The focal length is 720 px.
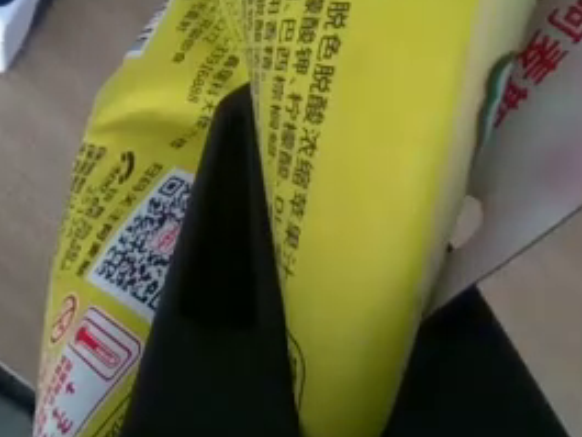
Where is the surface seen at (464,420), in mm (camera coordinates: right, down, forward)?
(17, 20, 75)

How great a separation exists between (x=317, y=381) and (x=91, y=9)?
436 mm

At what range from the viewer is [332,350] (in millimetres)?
73

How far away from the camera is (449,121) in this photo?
6.6 cm

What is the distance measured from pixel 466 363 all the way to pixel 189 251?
0.113 ft

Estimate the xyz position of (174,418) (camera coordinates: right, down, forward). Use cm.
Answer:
(-1.2, 1.9, 7.1)

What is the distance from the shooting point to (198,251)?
0.089m

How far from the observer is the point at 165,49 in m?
0.145

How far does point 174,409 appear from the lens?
72 millimetres

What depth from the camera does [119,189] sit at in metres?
0.132

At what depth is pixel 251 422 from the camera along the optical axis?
0.072m

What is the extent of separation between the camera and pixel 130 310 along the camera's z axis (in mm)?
114

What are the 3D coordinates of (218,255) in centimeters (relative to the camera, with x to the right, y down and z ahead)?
(-0.9, 0.5, 8.9)

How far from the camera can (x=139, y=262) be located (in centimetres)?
11.9
